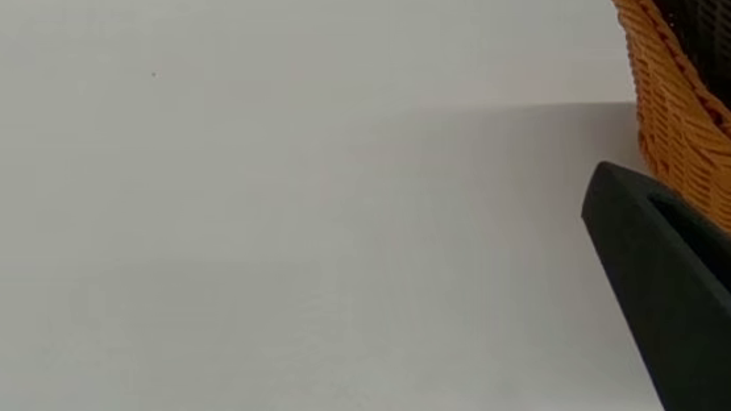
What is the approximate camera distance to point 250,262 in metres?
0.40

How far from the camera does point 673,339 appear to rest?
11.4 centimetres

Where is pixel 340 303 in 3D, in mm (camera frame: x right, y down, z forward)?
(-13, 44, 381)

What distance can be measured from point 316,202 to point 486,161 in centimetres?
9.8

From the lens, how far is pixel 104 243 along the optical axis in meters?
0.40

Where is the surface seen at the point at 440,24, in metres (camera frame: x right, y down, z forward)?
(0.047, -0.120, 0.586)

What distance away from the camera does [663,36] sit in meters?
0.41

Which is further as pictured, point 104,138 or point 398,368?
point 104,138

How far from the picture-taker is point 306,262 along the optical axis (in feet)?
1.31

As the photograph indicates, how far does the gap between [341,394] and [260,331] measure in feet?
0.15

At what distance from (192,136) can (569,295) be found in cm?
21.2

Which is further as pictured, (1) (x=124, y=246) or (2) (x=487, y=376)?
(1) (x=124, y=246)

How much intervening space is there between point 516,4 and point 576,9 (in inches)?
1.54

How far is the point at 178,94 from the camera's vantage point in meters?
0.50

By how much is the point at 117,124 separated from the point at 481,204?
20.4 cm

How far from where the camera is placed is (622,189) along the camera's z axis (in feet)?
0.42

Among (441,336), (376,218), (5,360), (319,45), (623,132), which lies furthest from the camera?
(319,45)

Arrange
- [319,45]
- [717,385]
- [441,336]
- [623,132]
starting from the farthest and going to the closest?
[319,45]
[623,132]
[441,336]
[717,385]

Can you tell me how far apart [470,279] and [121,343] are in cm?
16.0

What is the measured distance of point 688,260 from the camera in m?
0.11

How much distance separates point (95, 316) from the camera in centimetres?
36.0

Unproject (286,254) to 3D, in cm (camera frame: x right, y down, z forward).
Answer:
(-3.9, 2.3, 40.2)

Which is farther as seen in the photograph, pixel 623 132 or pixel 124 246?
pixel 623 132
